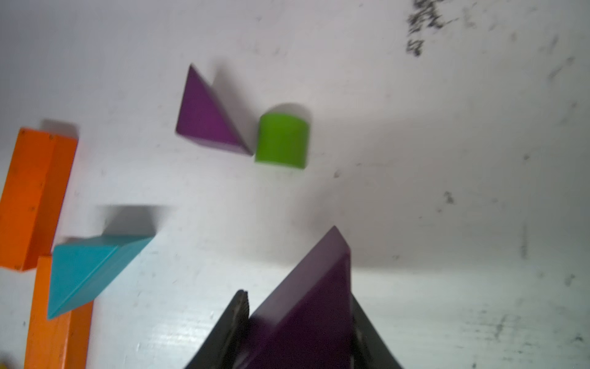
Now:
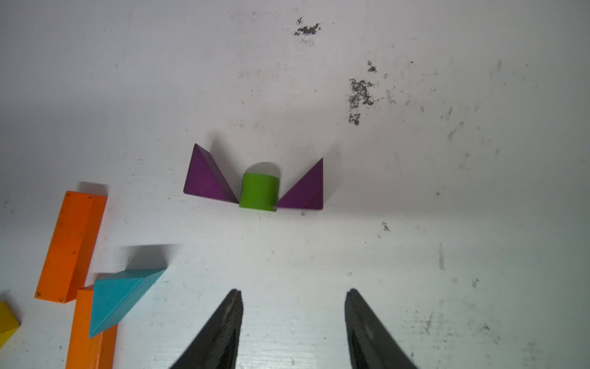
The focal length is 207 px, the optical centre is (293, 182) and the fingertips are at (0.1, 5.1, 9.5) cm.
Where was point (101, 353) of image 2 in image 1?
[69, 336]
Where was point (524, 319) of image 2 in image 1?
out of view
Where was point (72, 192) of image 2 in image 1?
[27, 129]
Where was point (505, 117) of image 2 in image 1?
out of view
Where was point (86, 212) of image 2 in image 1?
[47, 157]
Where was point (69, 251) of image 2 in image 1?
[26, 207]
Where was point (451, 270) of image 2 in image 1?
[536, 261]
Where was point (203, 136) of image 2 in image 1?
[204, 63]
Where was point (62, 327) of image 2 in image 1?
[24, 300]
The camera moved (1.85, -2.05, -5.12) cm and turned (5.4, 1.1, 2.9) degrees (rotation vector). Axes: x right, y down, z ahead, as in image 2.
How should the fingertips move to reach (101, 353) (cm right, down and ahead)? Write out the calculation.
Match in image 1: (69, 336)
Lens distortion: small
Corrected for the turn = (69, 336) rotated by (-5.4, -1.1, -2.9) degrees = (50, 386)
Parallax in x = 50 - 101 = -51 px
Pixels from centre = 50 - 293 = -243 px
Depth = (focal length · move right - pixels from centre · move ahead) / parallax = (207 · 1.85 - (-243) · (-5.12)) / (-51) = (382.95 - 1244.16) / (-51) = -861.21 / (-51) = 16.9 cm
Right of the camera ≈ -15.7 cm
Down from the camera ≈ 13.0 cm
Offset = (right, down, depth) - fingertips = (-15.7, 13.0, 16.9) - (0.1, 5.1, 9.5) = (-15.8, 7.9, 7.4) cm
Between the fingers? no
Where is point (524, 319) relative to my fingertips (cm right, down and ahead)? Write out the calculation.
Match in image 1: out of view, so can't triangulate
Estimated depth ≈ 17.8 cm
Right of the camera ≈ 20.0 cm
Down from the camera ≈ 11.0 cm
Offset = (right, down, depth) - fingertips = (20.0, 11.0, 17.8) - (0.1, 5.1, 9.5) = (19.9, 5.9, 8.3) cm
Between the fingers? no
